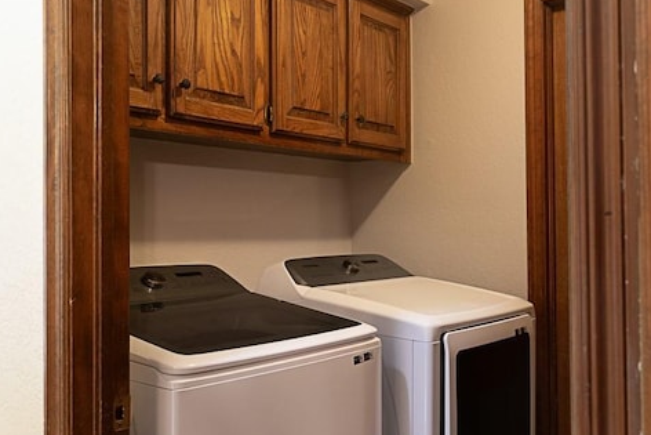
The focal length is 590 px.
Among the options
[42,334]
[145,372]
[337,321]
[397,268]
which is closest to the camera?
[42,334]

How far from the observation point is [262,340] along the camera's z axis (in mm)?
1305

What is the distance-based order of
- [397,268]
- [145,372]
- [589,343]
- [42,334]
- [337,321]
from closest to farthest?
[589,343] → [42,334] → [145,372] → [337,321] → [397,268]

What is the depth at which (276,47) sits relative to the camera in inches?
77.3

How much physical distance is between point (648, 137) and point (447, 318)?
1355mm

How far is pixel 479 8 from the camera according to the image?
7.56 ft

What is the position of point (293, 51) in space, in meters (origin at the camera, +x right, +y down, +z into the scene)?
(-0.11, -0.57, 2.03)

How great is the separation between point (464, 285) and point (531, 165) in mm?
515

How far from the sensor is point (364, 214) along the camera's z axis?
8.78 feet

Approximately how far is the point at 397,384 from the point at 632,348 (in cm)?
134

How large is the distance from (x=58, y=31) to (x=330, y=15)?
1404 millimetres

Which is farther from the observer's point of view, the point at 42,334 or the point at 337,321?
the point at 337,321

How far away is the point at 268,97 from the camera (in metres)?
1.95

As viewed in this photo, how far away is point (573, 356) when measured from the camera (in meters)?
0.42

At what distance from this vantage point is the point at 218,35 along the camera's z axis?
1798 millimetres

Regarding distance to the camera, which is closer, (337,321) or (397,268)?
(337,321)

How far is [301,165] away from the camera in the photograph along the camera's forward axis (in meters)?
2.50

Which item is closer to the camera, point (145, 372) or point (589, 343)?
point (589, 343)

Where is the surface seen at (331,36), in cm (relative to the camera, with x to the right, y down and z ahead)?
(2, -66, 216)

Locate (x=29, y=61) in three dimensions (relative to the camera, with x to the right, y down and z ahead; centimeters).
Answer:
(-49, -26, 96)

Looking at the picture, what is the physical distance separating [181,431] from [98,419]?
20 centimetres

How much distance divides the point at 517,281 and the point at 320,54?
110 centimetres

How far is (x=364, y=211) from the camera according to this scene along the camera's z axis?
2.68 meters
